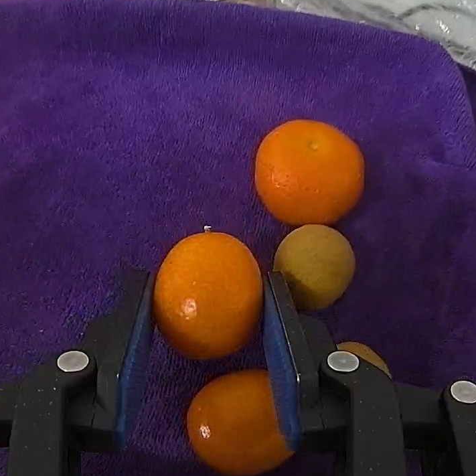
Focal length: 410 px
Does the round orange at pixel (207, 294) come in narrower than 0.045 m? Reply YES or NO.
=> YES
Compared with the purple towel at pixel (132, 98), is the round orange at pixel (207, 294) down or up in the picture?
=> down
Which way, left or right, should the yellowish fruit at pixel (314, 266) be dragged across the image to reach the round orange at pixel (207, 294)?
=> left
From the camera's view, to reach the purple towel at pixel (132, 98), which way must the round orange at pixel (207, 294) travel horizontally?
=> left
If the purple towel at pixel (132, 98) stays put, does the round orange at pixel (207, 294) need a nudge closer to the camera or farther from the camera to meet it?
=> farther
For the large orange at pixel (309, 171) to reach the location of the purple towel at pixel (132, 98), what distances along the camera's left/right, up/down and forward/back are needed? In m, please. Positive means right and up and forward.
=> [-0.069, 0.036, 0.060]
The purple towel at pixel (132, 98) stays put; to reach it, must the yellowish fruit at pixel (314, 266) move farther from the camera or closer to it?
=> farther
